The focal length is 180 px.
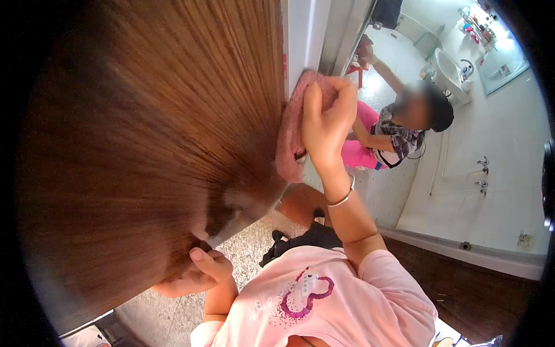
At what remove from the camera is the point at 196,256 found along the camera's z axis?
168 mm

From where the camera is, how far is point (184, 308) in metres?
1.404

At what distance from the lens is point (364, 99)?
5.072ft

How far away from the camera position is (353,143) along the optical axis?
3.808 feet

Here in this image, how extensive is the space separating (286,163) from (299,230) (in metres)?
1.256

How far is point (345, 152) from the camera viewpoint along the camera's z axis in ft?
4.080

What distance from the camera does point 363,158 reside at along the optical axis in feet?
3.957

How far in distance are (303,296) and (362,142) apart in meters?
1.116

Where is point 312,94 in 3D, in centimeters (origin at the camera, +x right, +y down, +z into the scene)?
(3.2, -10.5, 18.9)

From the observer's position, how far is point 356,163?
50.72 inches

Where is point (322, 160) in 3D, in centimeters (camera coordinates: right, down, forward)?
(5.0, -3.2, 23.5)

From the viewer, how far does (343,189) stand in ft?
0.874

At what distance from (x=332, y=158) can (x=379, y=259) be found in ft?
0.579

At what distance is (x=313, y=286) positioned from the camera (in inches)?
9.44

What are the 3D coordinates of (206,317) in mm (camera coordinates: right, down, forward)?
(-188, 320, 310)
